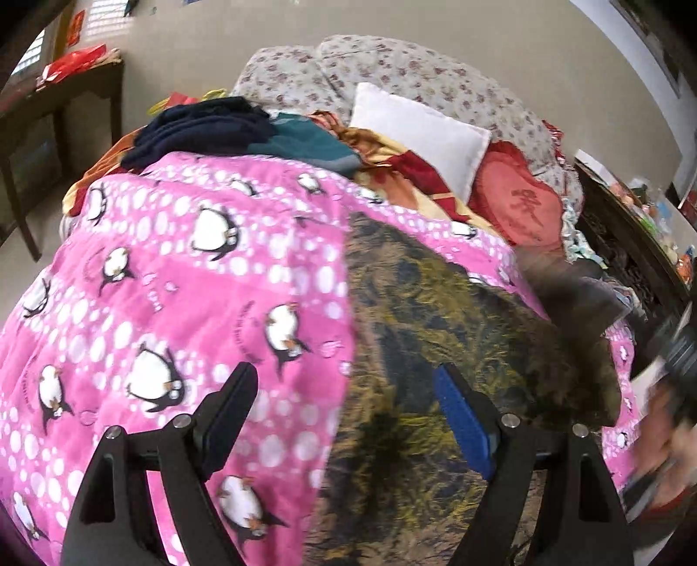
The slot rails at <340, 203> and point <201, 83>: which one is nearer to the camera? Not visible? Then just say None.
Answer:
None
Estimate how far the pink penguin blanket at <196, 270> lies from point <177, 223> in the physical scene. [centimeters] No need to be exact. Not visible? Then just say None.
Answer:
5cm
